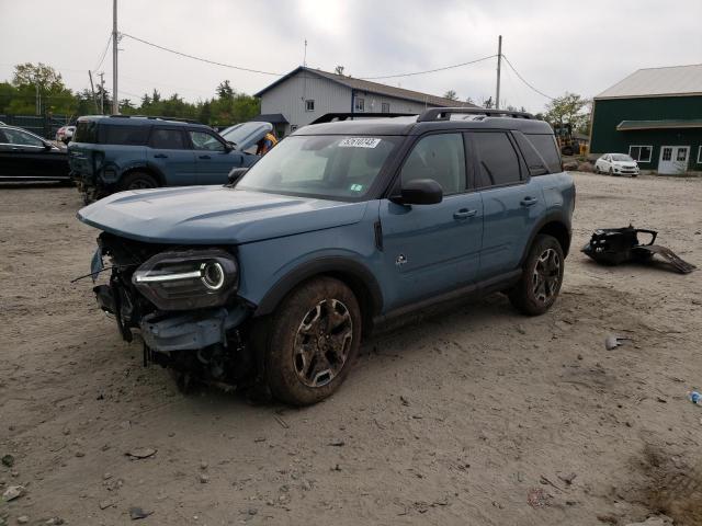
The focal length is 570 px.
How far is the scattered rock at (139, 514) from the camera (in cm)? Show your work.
Endpoints: (129, 512), (152, 512)
Actual size ≈ 10.7 cm
Size in the image = 152 - 129 = 23 px
Depth = focal length · actual size / size in the image = 570 · 10.7 / 23 = 265.2 cm
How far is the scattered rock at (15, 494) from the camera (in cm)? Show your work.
Endpoints: (1, 496), (25, 489)
Actual size ≈ 11.5 cm
Size in the image = √((25 - 1)² + (496 - 489)²) = 25 px
Depth = focal length · actual size / size in the image = 570 · 11.5 / 25 = 262.2 cm
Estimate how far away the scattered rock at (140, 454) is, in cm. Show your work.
Endpoints: (124, 454), (156, 452)
Actual size ≈ 17.4 cm
Size in the image = √((156 - 124)² + (454 - 452)²) = 32 px
Depth = focal length · actual size / size in the image = 570 · 17.4 / 32 = 309.9 cm
